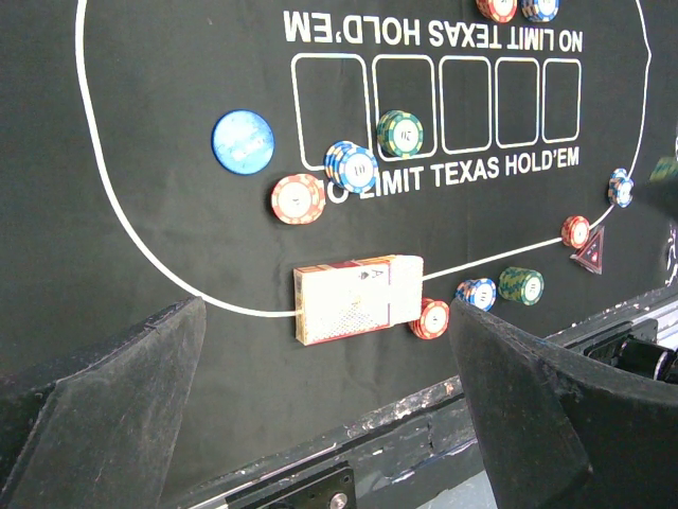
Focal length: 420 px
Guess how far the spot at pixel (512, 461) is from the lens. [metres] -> ~0.10 m.
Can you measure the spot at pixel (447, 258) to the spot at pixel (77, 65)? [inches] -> ~14 in.
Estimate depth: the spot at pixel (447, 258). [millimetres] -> ~451 mm.
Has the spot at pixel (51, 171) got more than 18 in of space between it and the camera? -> No.
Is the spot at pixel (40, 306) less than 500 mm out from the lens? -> Yes.
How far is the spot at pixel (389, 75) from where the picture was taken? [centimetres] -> ~38 cm.
